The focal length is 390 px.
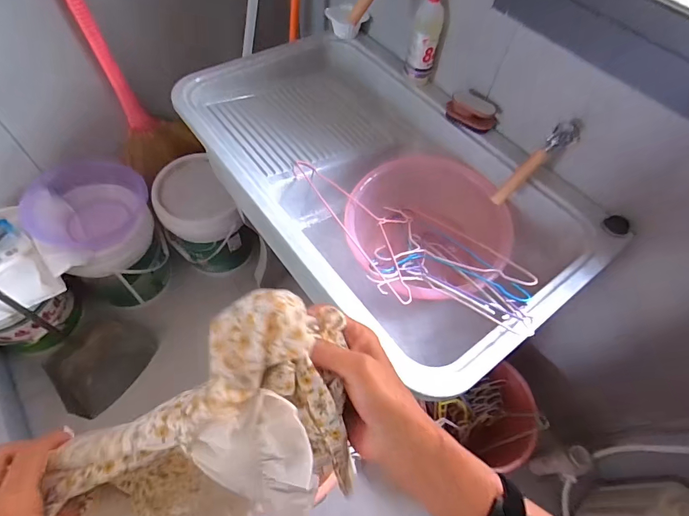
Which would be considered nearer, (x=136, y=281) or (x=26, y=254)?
(x=26, y=254)

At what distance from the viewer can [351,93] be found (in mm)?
1048

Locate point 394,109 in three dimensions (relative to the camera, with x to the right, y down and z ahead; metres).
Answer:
(0.132, -0.389, 1.014)

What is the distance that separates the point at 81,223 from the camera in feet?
3.809

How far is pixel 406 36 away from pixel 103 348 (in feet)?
4.506

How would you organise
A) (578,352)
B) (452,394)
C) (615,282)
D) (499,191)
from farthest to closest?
(578,352)
(615,282)
(499,191)
(452,394)

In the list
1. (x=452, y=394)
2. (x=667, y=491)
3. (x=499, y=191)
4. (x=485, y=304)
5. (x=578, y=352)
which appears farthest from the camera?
(x=578, y=352)

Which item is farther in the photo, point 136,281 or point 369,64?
point 136,281

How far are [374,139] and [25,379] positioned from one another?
130.7 cm

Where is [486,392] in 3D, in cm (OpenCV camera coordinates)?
(41.4, 39.1, 112.9)

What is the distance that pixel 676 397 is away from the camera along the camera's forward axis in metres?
0.961

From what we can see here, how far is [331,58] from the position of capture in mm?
1064

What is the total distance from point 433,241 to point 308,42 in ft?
2.137

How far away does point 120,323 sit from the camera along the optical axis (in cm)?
138.1

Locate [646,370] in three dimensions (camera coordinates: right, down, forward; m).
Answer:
(0.798, 0.299, 1.028)

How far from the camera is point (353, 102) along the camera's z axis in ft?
3.436

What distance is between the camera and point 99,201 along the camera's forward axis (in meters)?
1.168

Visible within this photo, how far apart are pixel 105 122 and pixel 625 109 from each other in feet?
4.125

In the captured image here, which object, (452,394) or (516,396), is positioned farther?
(516,396)

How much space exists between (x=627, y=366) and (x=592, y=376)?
0.495ft

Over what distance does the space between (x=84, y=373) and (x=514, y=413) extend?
1.345 metres

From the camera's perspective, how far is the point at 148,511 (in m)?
0.434

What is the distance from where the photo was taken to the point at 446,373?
59.1cm
